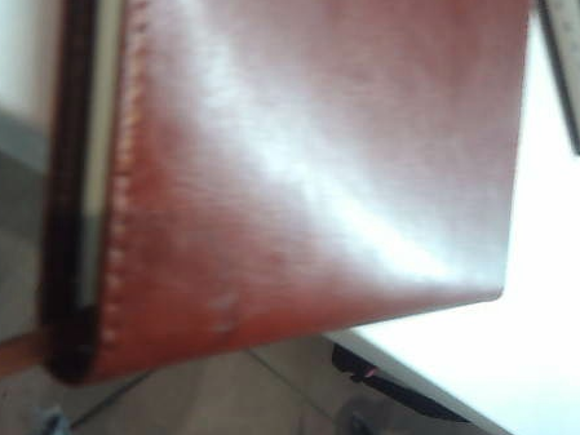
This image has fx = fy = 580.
**Can the camera see the red book right now? (yes/no)**
yes

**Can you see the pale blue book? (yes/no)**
no

**distance camera the surface at x=335, y=430**
150 centimeters

